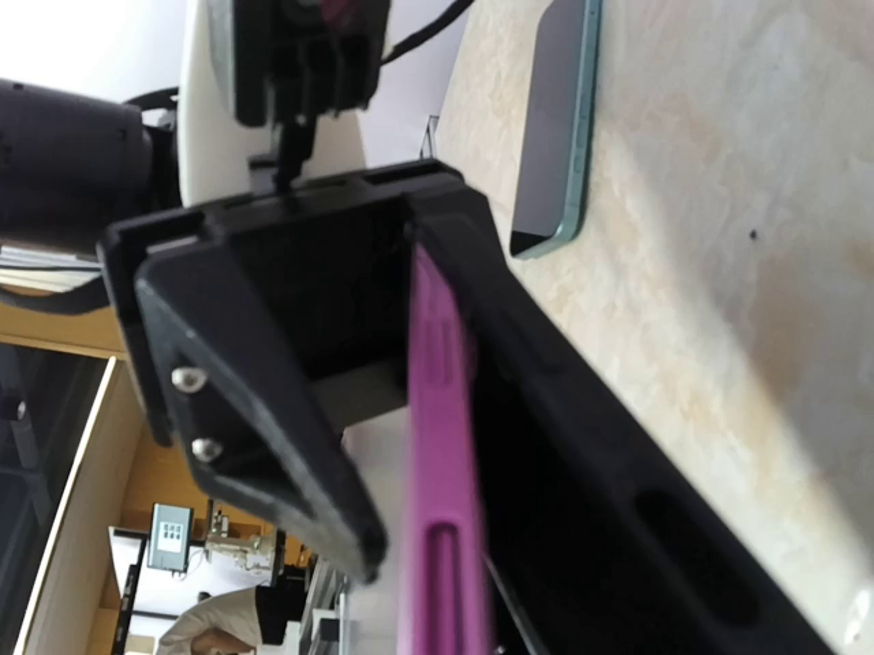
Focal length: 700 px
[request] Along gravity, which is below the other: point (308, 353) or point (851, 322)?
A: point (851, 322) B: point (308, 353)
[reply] A: point (851, 322)
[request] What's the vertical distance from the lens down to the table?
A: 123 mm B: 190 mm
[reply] A: 123 mm
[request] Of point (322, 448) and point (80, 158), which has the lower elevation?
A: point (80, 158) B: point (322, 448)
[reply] B: point (322, 448)
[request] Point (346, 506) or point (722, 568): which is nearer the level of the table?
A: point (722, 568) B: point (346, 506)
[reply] A: point (722, 568)
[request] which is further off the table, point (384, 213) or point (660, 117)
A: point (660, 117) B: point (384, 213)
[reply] B: point (384, 213)
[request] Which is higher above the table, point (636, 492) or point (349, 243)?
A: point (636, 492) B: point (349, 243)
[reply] B: point (349, 243)
